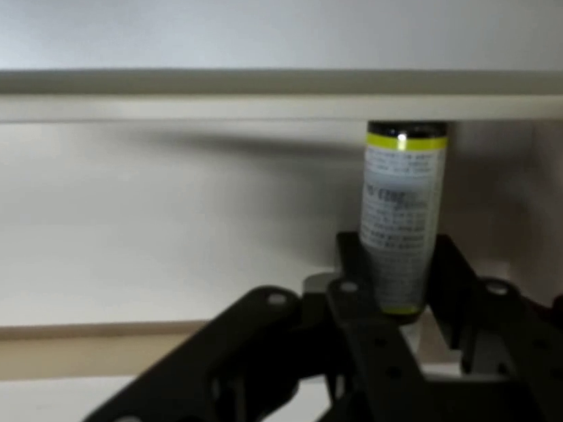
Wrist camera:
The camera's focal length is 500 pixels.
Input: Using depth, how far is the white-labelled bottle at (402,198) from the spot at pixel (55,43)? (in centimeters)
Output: ~11.4 centimeters
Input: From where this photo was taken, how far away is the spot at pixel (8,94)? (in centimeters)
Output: 15.8 centimeters from the camera.
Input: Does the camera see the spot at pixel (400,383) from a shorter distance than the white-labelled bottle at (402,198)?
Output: yes
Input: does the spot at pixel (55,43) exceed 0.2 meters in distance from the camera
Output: no
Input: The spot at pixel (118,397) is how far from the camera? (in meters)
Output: Looks like 0.089 meters.
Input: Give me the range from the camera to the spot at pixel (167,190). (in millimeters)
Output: 170 millimeters.
